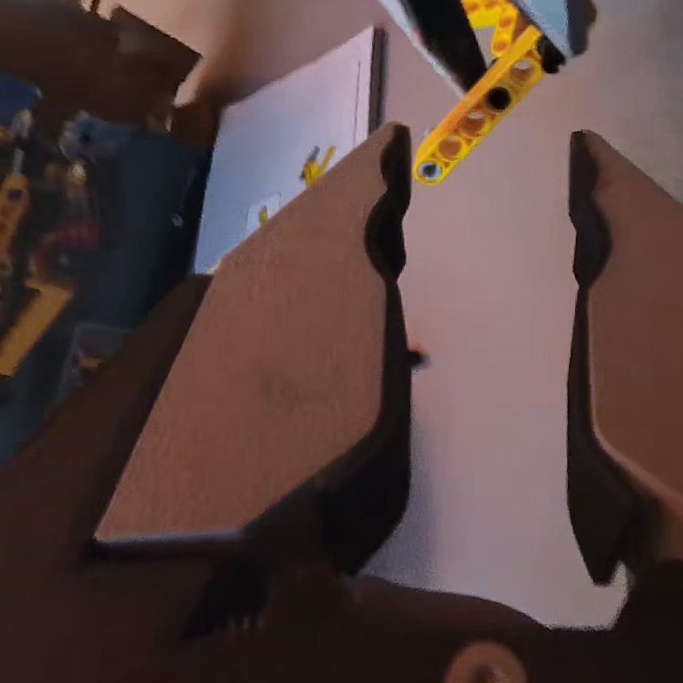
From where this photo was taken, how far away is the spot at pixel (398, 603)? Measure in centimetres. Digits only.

19.9

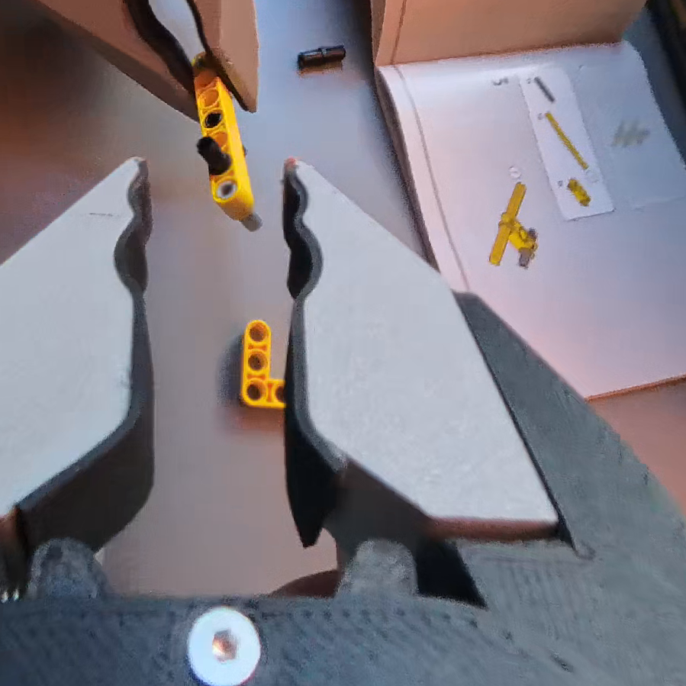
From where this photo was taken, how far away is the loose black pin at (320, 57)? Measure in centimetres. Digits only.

19.8

